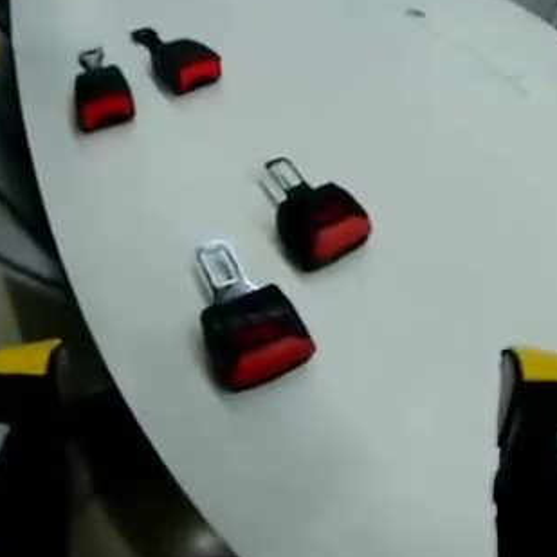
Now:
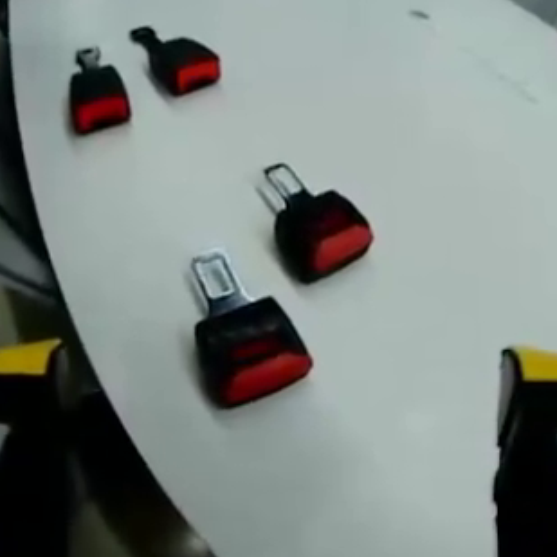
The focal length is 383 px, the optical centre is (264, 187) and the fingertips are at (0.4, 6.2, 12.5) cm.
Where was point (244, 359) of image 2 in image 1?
[249, 344]
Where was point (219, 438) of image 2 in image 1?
[226, 422]
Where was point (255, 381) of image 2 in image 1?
[260, 365]
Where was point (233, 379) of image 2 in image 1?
[239, 363]
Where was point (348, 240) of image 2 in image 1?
[348, 230]
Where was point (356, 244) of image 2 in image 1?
[355, 234]
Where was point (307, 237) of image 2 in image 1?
[308, 227]
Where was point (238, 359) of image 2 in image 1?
[243, 344]
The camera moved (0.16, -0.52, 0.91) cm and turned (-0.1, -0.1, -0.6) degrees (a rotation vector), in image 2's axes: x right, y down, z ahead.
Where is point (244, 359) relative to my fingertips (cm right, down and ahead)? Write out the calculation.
Match in image 1: (249, 344)
Lens distortion: too large to triangulate
Depth by eye ≈ 17.4 cm
Right of the camera ≈ -1.0 cm
Down from the camera ≈ 8.5 cm
Offset = (right, down, depth) - fingertips = (-1.0, 8.5, 17.4) - (0.4, 6.2, 12.5) = (-1.4, 2.3, 4.9) cm
Between the fingers? no
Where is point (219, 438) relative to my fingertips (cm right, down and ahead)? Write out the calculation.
Match in image 1: (226, 422)
Lens distortion: too large to triangulate
Depth by eye ≈ 16.6 cm
Right of the camera ≈ -2.3 cm
Down from the camera ≈ 13.0 cm
Offset = (right, down, depth) - fingertips = (-2.3, 13.0, 16.6) - (0.4, 6.2, 12.5) = (-2.7, 6.8, 4.1) cm
Between the fingers? no
